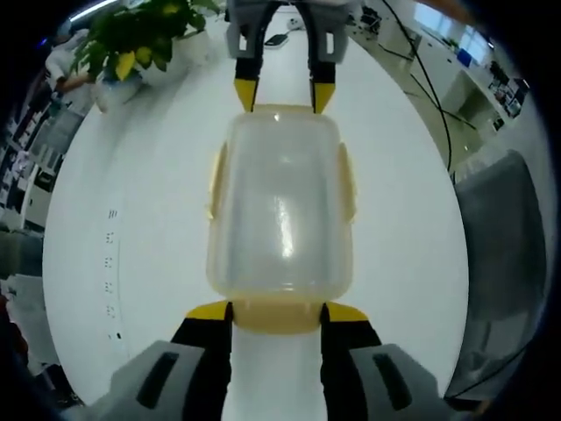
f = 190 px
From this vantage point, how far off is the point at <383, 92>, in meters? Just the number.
0.274
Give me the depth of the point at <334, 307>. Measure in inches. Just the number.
3.8
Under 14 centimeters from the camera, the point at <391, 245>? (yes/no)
No
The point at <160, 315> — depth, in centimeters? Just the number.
18.4
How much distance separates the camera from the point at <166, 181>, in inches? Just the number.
9.3
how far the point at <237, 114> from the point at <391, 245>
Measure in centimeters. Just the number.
29.5
